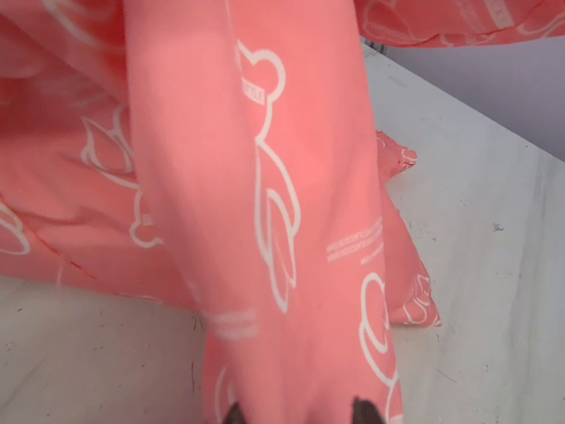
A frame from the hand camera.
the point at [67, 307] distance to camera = 27 cm
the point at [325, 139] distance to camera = 12 cm
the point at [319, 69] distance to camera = 12 cm
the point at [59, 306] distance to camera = 27 cm
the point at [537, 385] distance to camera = 26 cm
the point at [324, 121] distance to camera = 12 cm
